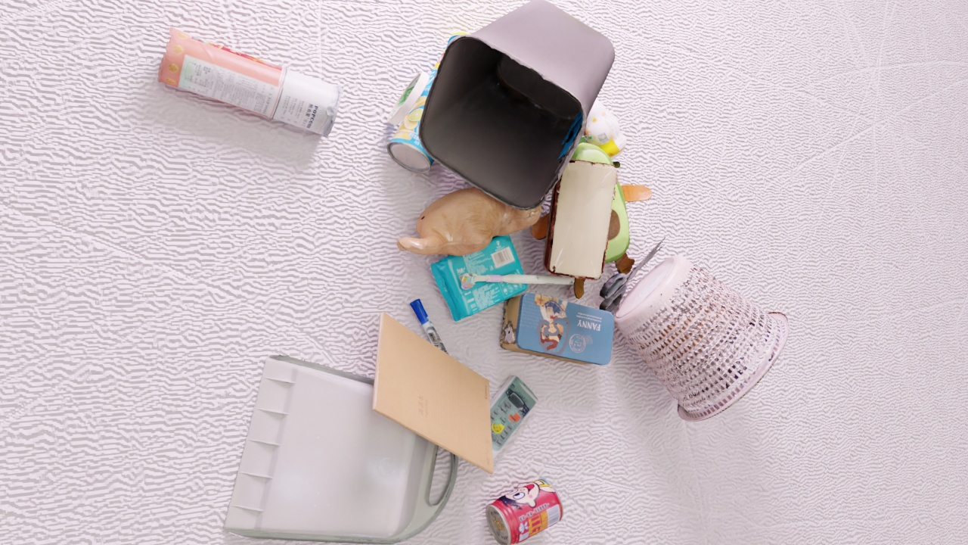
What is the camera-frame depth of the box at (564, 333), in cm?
105.6
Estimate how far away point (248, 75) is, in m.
0.853
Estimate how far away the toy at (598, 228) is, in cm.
108.9
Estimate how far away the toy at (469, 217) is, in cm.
96.6
